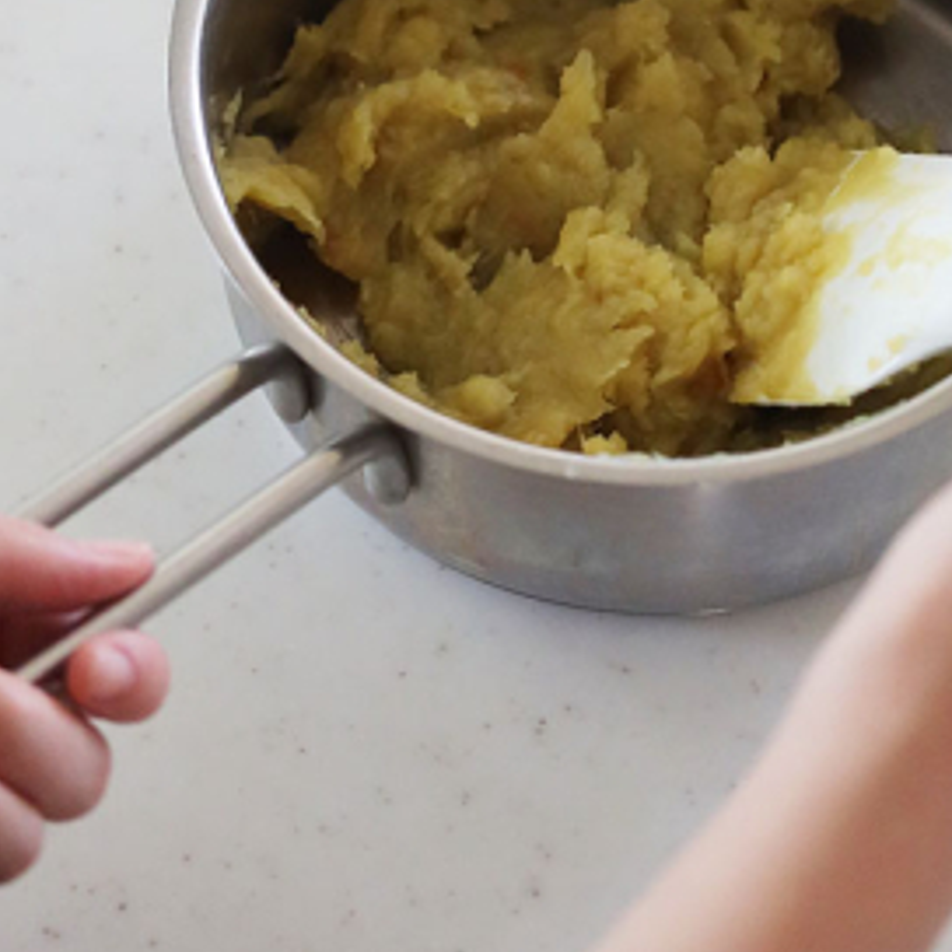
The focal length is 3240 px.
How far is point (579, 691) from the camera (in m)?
0.594
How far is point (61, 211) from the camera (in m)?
0.647
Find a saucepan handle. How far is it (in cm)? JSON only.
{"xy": [236, 519], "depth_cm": 54.0}
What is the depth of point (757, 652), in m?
0.596
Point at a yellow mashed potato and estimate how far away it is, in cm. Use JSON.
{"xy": [572, 159], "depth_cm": 63.0}
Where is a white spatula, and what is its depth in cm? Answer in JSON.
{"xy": [950, 285], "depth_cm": 57.6}
